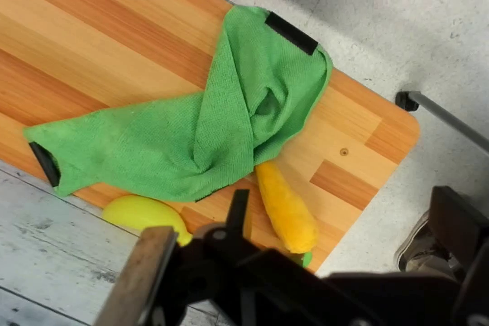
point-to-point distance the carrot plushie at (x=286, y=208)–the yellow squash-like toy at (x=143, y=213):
0.145 m
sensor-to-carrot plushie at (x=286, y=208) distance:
0.315 m
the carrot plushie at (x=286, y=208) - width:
0.038 m
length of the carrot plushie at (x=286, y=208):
0.095 m
